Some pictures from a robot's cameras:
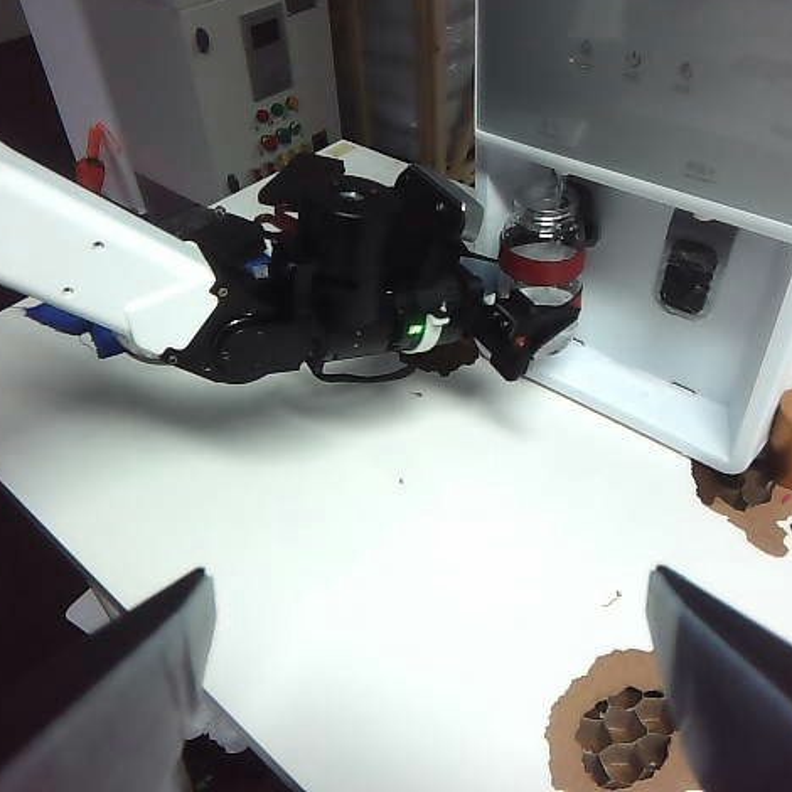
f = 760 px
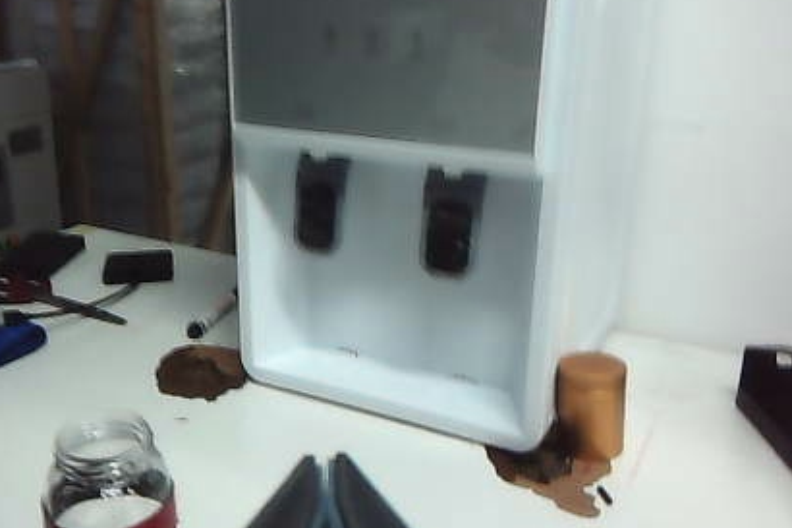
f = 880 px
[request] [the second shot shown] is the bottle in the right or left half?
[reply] left
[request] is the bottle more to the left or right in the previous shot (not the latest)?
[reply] right
